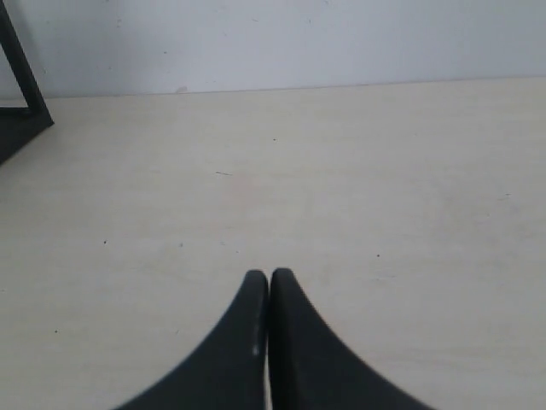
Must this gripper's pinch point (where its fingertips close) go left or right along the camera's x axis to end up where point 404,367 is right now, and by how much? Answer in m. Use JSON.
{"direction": "right", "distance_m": 0.087}

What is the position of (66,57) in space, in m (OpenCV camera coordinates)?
(-0.331, -0.208, 0.682)

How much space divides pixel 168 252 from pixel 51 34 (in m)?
0.47

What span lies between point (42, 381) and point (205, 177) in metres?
0.25

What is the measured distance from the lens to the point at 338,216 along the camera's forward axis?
0.40m

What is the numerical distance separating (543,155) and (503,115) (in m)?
0.10

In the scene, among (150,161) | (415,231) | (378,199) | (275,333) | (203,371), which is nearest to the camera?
(203,371)

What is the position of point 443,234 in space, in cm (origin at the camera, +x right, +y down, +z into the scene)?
(15.0, 4.1, 37.1)

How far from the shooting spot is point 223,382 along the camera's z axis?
0.07 m

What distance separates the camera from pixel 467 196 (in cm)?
41.1

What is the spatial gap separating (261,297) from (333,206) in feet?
1.07

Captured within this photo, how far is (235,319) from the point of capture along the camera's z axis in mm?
87

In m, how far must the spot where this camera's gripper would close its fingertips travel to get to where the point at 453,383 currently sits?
0.20

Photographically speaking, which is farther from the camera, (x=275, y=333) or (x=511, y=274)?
(x=511, y=274)

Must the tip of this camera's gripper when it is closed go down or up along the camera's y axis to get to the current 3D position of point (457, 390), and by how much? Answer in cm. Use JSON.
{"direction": "down", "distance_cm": 9.3}

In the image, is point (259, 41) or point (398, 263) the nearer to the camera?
point (398, 263)

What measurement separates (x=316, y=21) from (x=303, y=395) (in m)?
0.61

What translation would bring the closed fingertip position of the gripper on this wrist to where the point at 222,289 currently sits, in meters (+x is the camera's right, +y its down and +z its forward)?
(-0.040, 0.052, 0.223)

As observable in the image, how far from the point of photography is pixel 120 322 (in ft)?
1.07

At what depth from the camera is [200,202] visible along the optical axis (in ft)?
1.45

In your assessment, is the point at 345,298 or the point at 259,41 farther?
the point at 259,41

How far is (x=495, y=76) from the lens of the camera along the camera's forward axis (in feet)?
2.07

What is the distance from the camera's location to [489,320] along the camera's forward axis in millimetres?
298

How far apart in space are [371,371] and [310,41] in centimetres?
60.7

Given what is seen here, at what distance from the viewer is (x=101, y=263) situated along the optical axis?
1.252 ft

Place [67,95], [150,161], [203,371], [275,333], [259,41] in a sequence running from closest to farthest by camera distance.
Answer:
[203,371] → [275,333] → [150,161] → [259,41] → [67,95]

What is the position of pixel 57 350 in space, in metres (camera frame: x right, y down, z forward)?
(-0.157, 0.119, 0.310)
